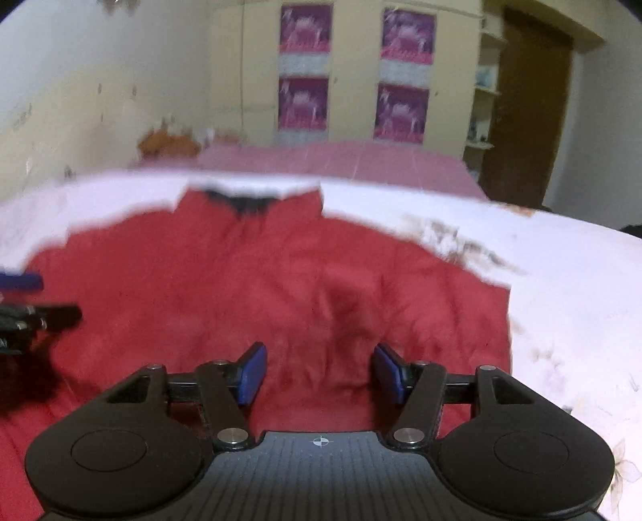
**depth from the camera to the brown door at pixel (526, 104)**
1946 millimeters

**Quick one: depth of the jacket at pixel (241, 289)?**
238 millimeters

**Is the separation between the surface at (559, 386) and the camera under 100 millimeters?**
No

